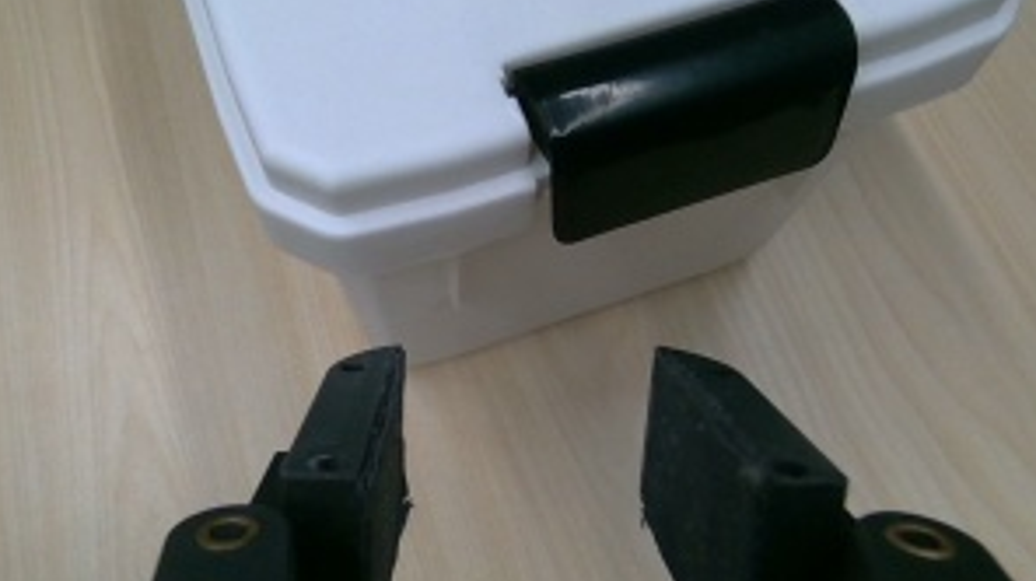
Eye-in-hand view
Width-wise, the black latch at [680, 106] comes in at 1.5 inches.
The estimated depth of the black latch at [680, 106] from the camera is 5.9 inches.
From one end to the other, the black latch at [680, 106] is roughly 2.6 inches.
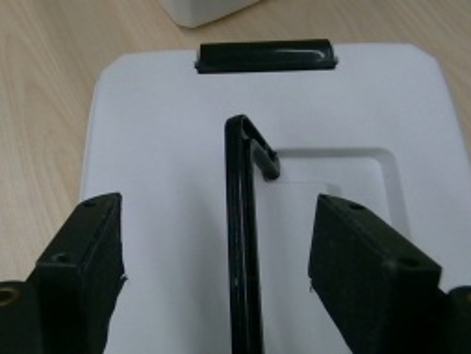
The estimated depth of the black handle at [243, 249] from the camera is 5.3 inches.
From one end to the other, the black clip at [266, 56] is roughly 2.8 inches.
